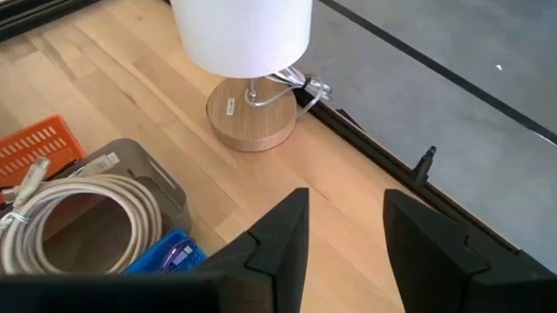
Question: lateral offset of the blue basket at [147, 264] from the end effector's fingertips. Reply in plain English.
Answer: 20.1 cm to the left to line up with the blue basket.

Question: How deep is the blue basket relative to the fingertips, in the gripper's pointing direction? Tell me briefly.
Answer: 21.5 cm from the fingertips.

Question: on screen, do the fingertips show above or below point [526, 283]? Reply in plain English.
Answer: In the photo, the fingertips are above point [526, 283].

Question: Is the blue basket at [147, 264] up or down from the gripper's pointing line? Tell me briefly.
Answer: It's down in the gripper's frame.

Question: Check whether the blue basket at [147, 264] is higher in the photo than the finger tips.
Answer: No.

